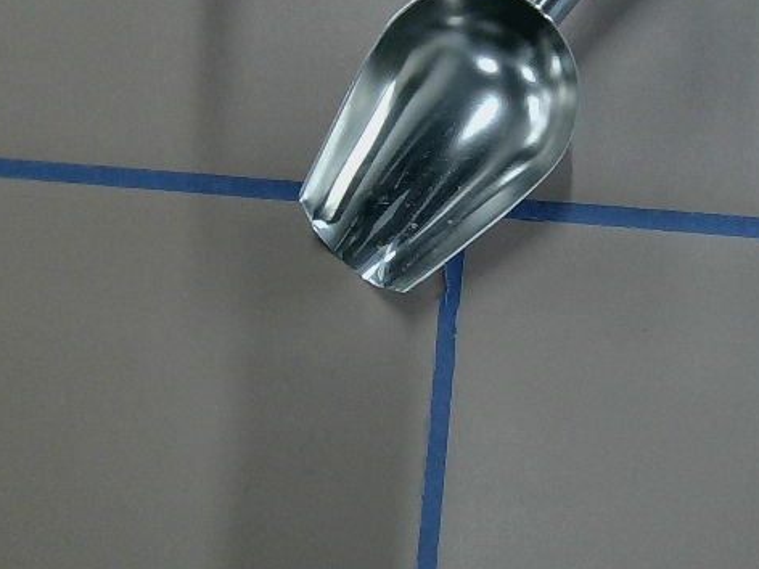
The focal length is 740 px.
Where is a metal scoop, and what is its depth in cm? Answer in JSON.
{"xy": [452, 122], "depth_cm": 34.4}
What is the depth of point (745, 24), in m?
0.360
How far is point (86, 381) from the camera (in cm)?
37.6
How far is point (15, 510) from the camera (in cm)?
37.7
